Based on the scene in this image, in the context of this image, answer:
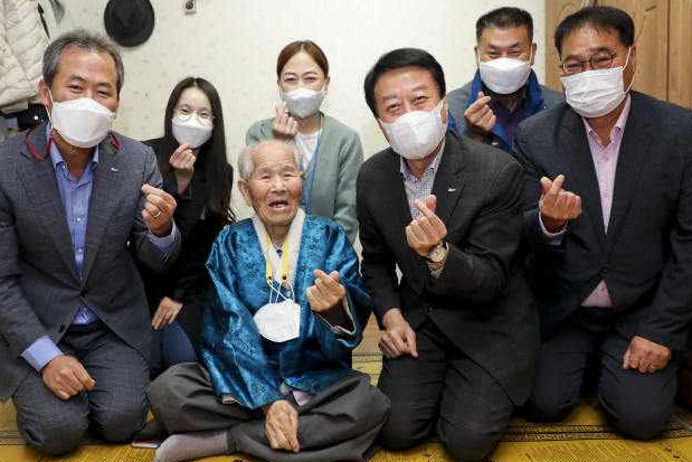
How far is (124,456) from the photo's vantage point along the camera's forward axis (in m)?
2.07

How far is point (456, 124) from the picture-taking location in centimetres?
299

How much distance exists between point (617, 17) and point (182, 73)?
9.80 feet

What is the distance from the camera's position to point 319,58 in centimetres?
315

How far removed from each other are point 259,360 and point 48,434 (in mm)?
796

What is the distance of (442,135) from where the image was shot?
211cm

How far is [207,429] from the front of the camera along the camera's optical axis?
2.02m

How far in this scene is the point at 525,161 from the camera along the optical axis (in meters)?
2.43

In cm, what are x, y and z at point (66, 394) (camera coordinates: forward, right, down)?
(205, -102, 60)

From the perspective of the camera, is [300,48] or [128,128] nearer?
[300,48]

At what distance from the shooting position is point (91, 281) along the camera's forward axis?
7.22 feet

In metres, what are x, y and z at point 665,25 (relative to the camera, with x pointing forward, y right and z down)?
(2.61, 1.49, -0.96)

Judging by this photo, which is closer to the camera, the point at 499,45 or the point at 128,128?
the point at 499,45

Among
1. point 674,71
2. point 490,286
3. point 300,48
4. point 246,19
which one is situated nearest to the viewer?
point 490,286

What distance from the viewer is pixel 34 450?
211 cm

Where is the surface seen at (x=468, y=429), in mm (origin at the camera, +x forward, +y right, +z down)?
(1976, 433, 697)

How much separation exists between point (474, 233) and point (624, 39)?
97 cm

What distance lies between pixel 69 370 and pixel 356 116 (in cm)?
273

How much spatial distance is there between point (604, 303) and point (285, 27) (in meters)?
2.91

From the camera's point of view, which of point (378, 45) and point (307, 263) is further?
point (378, 45)

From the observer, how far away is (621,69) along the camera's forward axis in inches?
84.4

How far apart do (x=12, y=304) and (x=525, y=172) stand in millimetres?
2114

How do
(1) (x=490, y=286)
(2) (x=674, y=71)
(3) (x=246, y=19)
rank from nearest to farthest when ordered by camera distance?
(1) (x=490, y=286) → (2) (x=674, y=71) → (3) (x=246, y=19)
